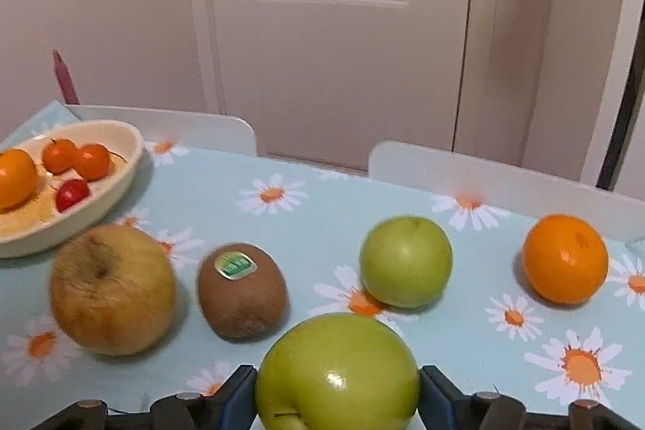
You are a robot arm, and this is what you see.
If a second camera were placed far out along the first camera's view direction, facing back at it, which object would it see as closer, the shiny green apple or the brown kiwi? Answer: the brown kiwi
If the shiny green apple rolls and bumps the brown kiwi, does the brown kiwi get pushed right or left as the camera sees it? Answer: left
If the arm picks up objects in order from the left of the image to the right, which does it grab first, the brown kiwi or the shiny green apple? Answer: the brown kiwi
